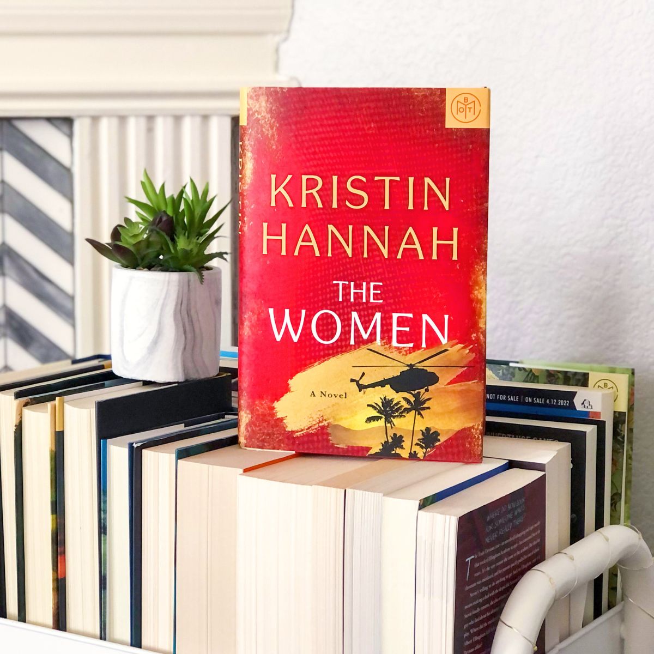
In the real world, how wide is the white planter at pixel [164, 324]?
0.084 meters

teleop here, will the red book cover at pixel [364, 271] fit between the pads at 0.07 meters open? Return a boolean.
false

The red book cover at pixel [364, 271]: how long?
0.212 meters

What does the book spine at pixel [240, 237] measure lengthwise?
0.213 meters

